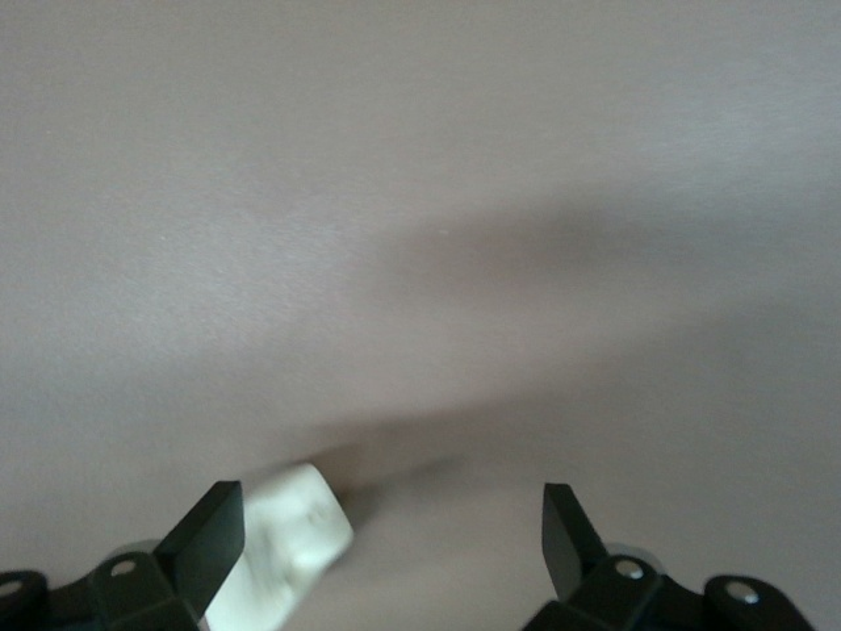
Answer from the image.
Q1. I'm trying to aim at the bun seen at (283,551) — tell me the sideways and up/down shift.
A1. 1.5 inches to the left; 0.7 inches down

